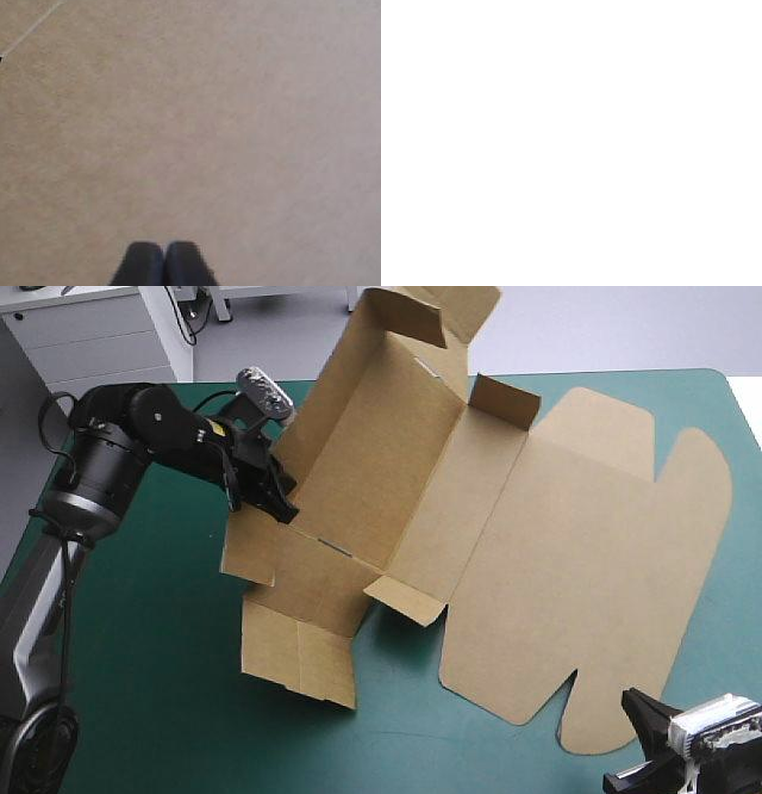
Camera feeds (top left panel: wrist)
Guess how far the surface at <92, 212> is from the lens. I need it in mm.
311

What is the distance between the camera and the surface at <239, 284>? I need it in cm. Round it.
29

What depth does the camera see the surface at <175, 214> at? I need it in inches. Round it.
12

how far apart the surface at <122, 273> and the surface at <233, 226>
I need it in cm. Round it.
21

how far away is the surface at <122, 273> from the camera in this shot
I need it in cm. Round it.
10

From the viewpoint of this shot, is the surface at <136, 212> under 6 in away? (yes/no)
no

